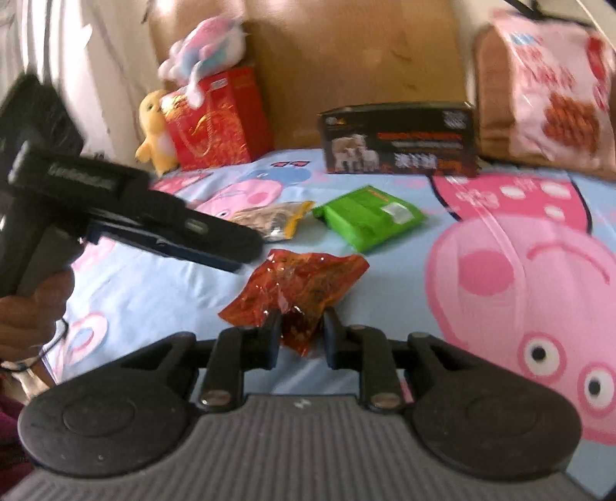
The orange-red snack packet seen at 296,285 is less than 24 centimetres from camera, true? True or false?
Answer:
True
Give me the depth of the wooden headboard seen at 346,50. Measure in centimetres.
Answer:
Roughly 43 centimetres
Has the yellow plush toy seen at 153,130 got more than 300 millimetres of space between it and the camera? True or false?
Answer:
True
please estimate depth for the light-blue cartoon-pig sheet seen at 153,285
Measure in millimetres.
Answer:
Roughly 238 millimetres
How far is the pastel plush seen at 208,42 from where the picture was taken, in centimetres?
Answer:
Roughly 42 centimetres
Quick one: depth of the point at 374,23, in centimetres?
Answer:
Roughly 38 centimetres
